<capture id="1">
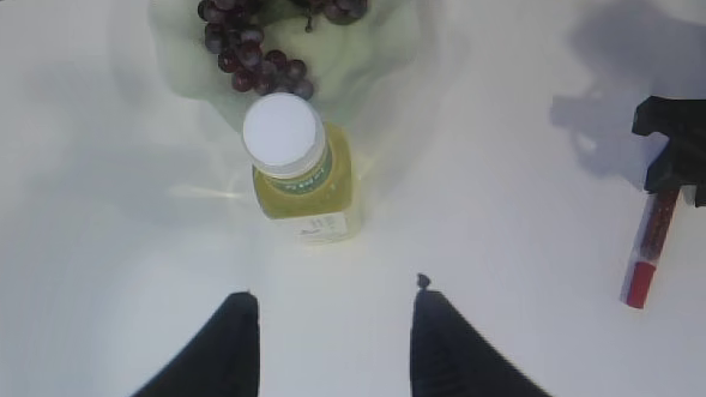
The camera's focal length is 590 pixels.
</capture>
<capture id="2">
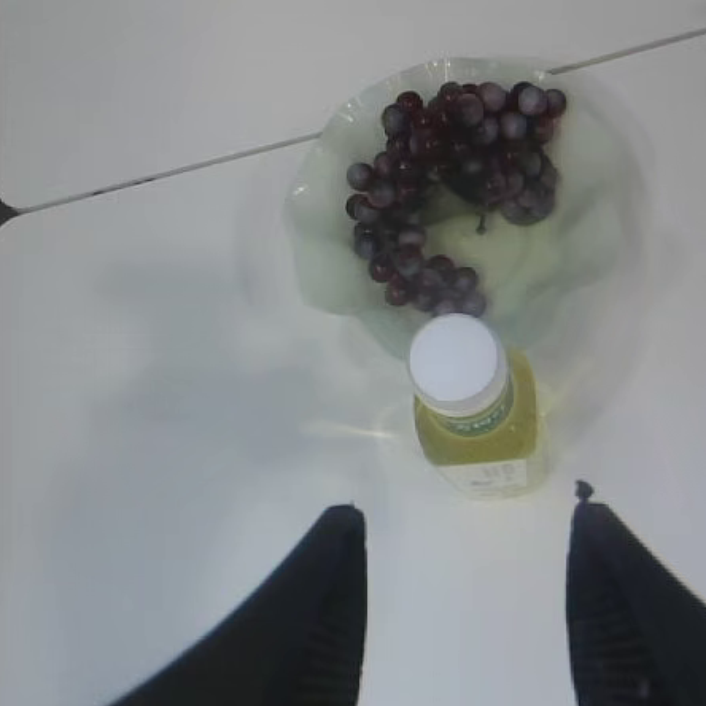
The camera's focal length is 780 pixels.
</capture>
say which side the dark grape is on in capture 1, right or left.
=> Left.
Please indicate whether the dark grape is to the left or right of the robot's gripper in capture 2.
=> Right.
